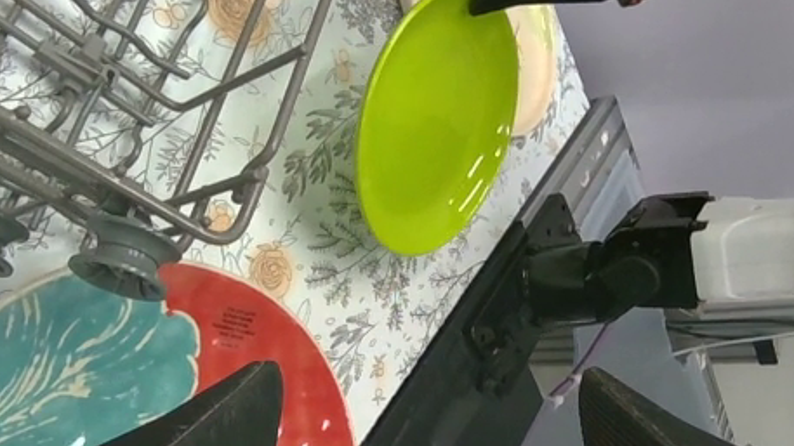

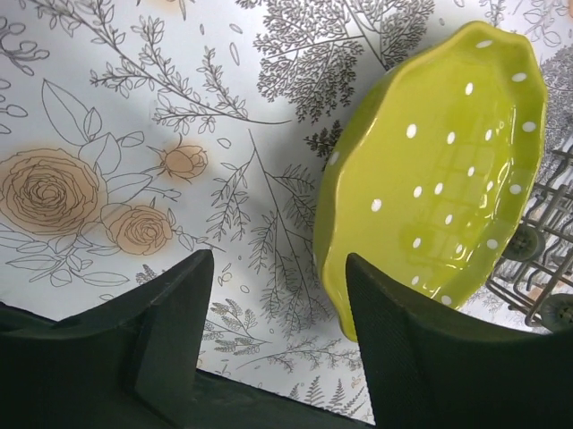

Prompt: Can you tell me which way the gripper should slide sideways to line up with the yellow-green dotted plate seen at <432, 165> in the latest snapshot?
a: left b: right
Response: b

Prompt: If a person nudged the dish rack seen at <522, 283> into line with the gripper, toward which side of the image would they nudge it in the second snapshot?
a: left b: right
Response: a

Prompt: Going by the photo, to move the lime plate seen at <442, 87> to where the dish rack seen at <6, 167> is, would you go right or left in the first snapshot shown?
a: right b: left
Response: b

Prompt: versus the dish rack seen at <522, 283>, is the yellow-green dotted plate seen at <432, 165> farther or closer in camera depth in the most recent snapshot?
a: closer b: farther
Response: a

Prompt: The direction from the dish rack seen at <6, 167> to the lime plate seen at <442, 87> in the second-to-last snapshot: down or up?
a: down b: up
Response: b

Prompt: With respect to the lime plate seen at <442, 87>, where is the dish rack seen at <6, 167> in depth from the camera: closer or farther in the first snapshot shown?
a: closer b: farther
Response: a

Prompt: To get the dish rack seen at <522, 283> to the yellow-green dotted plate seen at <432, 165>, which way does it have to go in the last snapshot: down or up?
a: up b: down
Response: a

